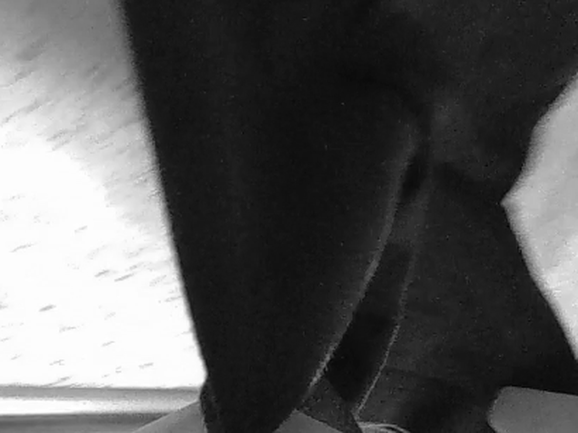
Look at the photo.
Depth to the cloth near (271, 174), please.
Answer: approximately 16.0 centimetres
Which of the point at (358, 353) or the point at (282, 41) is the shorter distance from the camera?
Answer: the point at (282, 41)
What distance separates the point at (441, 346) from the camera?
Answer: approximately 23.4 centimetres
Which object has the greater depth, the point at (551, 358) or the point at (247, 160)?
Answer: the point at (551, 358)
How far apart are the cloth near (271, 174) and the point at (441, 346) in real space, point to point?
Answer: approximately 12.1 centimetres
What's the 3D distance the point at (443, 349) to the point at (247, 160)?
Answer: approximately 13.0 centimetres
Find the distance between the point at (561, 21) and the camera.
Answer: approximately 25.2 centimetres
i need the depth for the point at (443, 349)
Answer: approximately 23.4 centimetres
